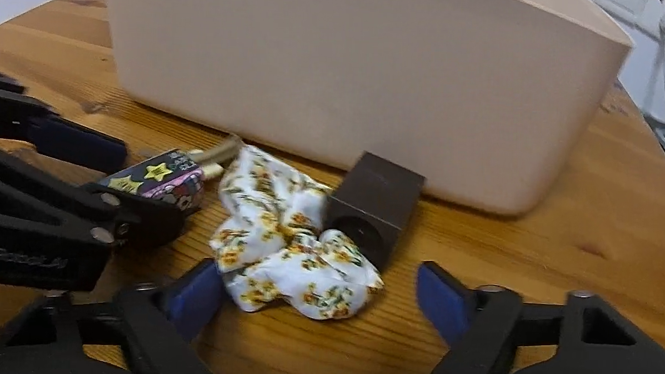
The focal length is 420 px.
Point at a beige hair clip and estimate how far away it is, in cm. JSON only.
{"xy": [216, 154], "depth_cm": 21.1}
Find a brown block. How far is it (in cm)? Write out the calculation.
Location: (377, 204)
Edges: (333, 192), (407, 226)
Size in pixels = sqrt((407 - 333)^2 + (226 - 192)^2) = 81 px
Real size ≈ 3.3 cm
Distance = focal length * real size / size in pixels = 420 * 3.3 / 81 = 17.1 cm
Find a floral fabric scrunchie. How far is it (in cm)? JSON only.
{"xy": [294, 265], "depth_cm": 14.9}
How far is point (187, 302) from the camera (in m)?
0.104
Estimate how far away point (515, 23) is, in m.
0.142
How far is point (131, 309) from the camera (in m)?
0.081
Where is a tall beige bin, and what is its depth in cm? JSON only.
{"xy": [356, 59], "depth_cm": 17.2}
